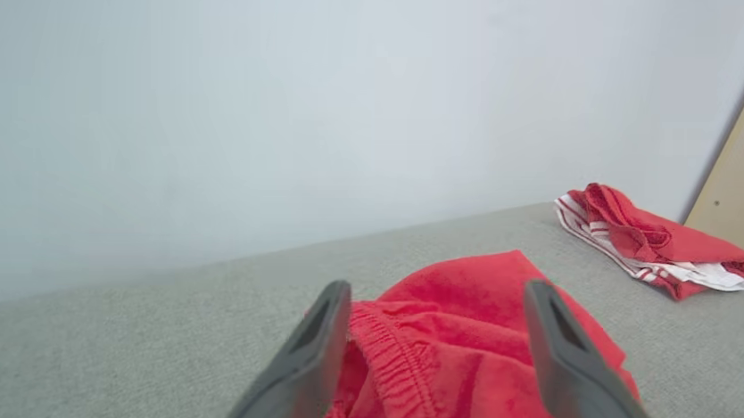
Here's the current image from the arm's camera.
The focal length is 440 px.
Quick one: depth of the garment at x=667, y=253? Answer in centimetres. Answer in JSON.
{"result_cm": 41}
